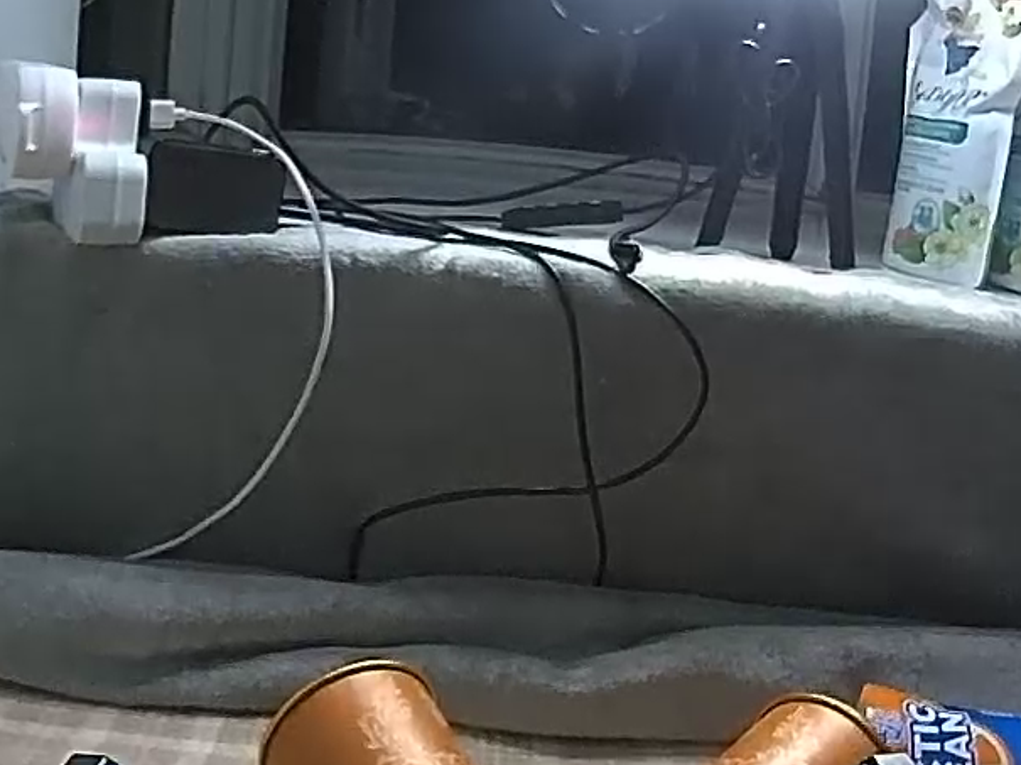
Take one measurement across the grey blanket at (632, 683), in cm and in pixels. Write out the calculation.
Real span ≈ 6.7 cm
Endpoints: (629, 738), (639, 593)
Span in pixels = √((639 − 629)² + (738 − 593)²) = 145 px
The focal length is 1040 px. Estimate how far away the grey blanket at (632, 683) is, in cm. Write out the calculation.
Depth = focal length × real span ÷ span in pixels = 1040 × 6.7 ÷ 145 = 48.1 cm
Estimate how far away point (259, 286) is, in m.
0.433
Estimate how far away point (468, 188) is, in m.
1.165
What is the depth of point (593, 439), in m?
0.450
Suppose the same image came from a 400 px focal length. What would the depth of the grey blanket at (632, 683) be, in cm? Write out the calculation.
Depth = focal length × real span ÷ span in pixels = 400 × 6.7 ÷ 145 = 18.5 cm
